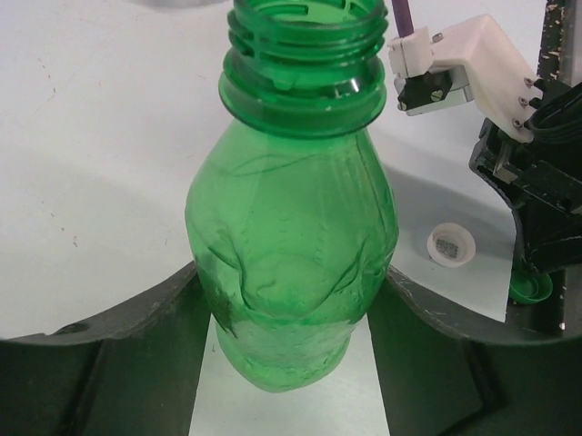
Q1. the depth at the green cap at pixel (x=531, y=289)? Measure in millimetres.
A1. Its depth is about 246 millimeters.

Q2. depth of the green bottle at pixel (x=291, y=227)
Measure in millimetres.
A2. The green bottle at pixel (x=291, y=227) sits about 91 millimeters away.

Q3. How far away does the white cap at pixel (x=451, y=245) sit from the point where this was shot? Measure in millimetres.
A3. About 252 millimeters from the camera.

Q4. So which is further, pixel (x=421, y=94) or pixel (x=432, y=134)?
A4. It's pixel (x=432, y=134).

